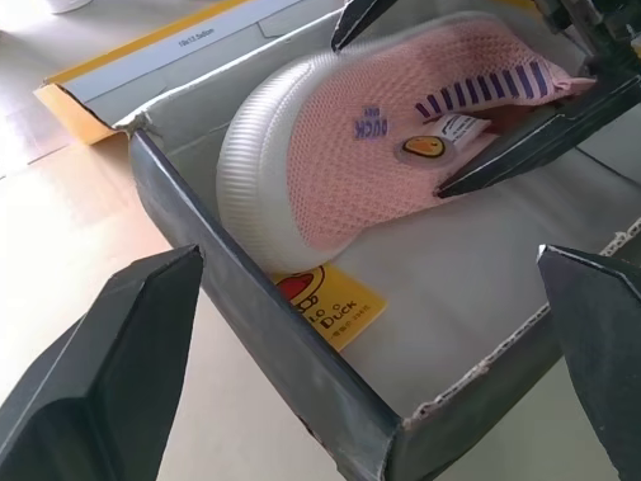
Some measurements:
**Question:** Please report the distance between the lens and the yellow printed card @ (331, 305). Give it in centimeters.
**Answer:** Around 19.4 centimeters

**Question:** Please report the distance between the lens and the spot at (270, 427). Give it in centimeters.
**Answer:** Around 17.3 centimeters

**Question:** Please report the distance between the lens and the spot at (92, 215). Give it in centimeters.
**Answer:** Around 24.9 centimeters

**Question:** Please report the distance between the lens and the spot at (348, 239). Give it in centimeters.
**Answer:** Around 19.9 centimeters

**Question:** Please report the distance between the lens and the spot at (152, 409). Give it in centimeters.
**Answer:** Around 7.5 centimeters

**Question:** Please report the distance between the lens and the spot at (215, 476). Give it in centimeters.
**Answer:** Around 16.4 centimeters

